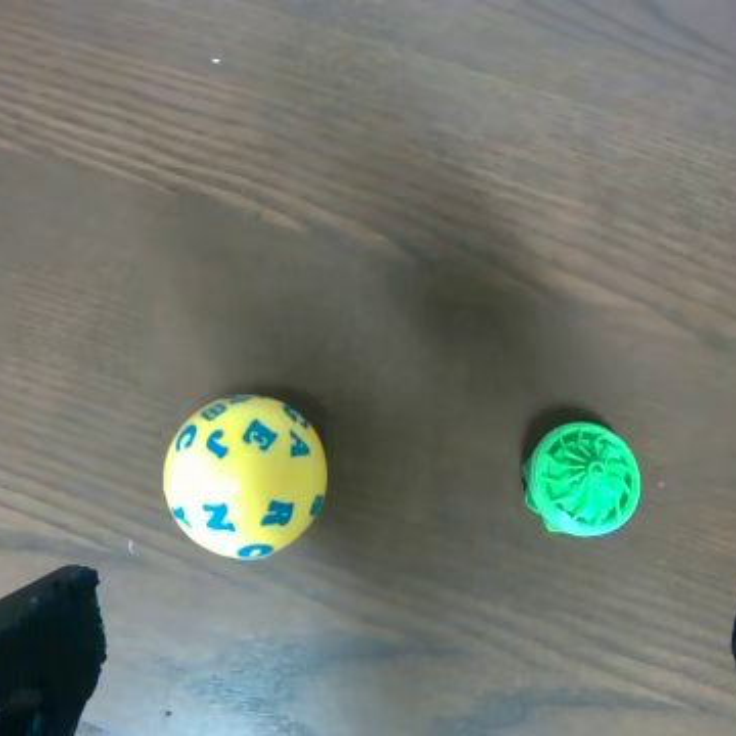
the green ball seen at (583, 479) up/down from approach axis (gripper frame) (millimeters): down: 105
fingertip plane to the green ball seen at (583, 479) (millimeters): 178
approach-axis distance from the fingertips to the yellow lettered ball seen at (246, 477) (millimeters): 134
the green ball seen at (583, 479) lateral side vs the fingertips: right
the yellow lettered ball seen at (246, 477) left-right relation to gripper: left
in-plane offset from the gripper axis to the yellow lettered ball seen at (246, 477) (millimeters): left: 60, down: 73
